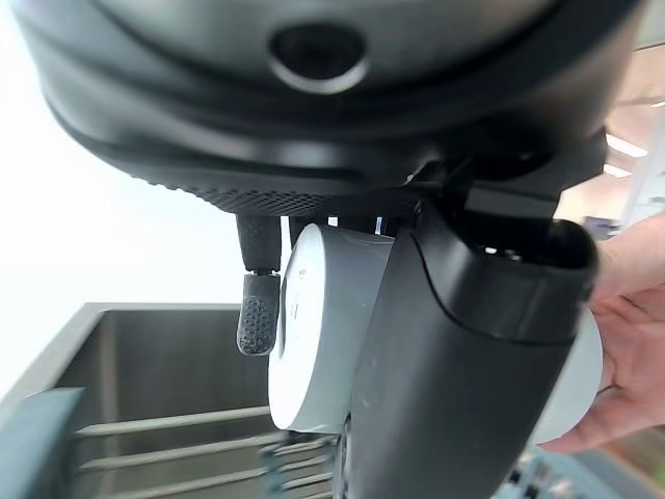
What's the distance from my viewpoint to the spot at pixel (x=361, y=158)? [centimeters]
The spot at pixel (x=361, y=158) sits about 6.1cm away.
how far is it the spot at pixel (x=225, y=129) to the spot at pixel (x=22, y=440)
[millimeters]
That's roughly 159mm.
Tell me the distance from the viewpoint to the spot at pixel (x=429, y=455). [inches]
3.0in or so.
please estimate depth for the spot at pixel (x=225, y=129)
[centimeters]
The depth is 5.5cm.
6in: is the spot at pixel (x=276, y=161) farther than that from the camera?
No.
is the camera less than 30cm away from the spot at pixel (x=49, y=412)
Yes.
